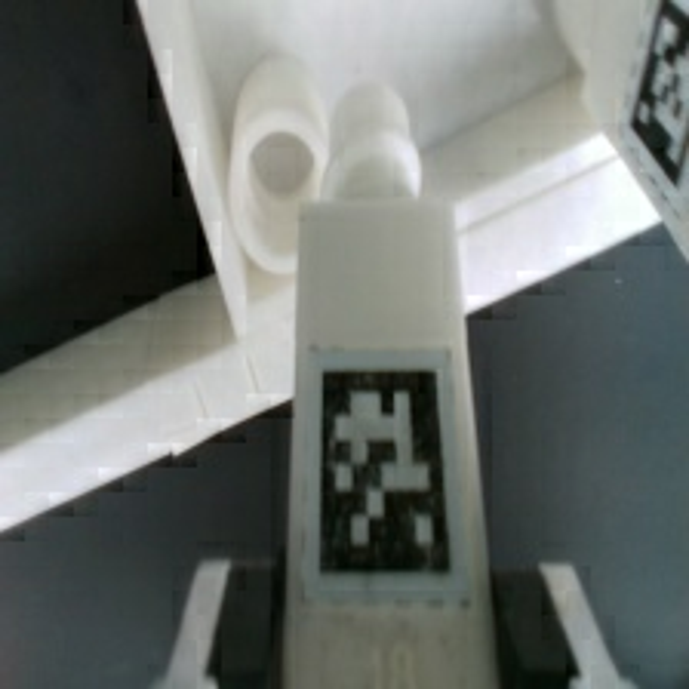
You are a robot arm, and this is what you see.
The depth of point 232,447 is twenty-three centimetres.
Point 552,84 is at a depth of eighteen centimetres.
The camera sees point 198,472 at a depth of twenty-three centimetres.
The camera's distance to point 653,253 comes out to twenty-two centimetres.
The estimated distance from point 247,413 to point 653,253 is eighteen centimetres.
In this photo, of point 192,284 and point 552,149, the one closer to the camera is point 552,149.
